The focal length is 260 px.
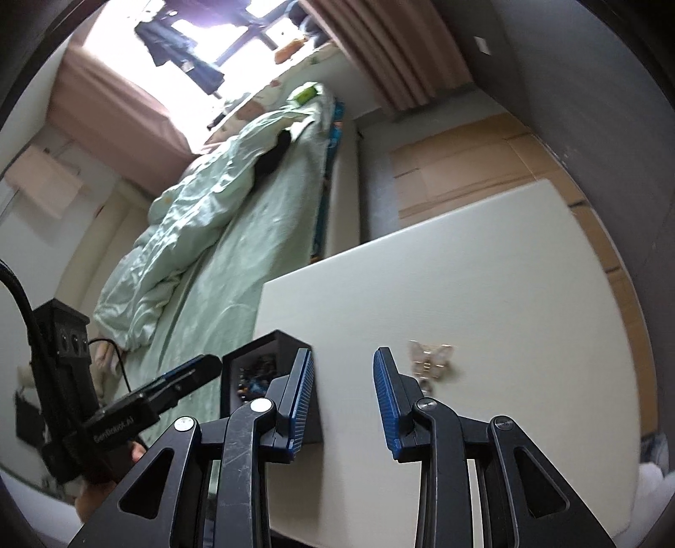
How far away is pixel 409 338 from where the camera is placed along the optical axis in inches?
9.42

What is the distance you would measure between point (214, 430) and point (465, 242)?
0.264m

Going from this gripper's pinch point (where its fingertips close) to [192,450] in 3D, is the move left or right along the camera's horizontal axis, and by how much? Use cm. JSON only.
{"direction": "left", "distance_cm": 4.3}

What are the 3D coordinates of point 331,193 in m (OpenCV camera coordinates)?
(-0.031, -0.310, 0.792)

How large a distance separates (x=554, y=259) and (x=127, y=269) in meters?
1.593

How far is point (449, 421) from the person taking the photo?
6.9 cm

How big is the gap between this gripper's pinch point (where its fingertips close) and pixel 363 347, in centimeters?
13.9

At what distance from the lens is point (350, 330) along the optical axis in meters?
0.284

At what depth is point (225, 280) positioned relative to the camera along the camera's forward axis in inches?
20.95

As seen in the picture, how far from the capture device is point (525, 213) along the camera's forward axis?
0.212 metres

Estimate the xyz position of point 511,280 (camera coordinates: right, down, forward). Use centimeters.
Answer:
(15.4, -0.9, 19.9)

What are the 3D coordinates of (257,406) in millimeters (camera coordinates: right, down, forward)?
(-27, 37, 75)

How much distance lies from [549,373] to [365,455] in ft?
0.575

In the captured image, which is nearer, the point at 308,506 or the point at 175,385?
the point at 175,385

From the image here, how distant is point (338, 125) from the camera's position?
1031 mm

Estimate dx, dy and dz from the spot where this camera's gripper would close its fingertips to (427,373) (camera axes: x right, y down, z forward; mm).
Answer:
(74, 37, 83)

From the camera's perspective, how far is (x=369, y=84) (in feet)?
3.644

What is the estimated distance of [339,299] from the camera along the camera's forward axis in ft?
1.034

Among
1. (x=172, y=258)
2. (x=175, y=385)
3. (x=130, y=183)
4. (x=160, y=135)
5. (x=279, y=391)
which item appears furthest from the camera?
(x=130, y=183)

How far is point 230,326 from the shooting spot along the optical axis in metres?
0.430

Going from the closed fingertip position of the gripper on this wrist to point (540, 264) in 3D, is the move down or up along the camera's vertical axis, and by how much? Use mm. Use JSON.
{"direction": "up", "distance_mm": 60}

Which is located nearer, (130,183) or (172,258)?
(172,258)

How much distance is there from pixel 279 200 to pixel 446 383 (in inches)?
21.36

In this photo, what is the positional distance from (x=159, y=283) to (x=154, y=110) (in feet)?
4.638

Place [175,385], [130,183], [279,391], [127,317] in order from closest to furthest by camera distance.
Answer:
[279,391], [175,385], [127,317], [130,183]

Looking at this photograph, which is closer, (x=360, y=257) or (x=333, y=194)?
(x=360, y=257)

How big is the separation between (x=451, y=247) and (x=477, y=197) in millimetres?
693
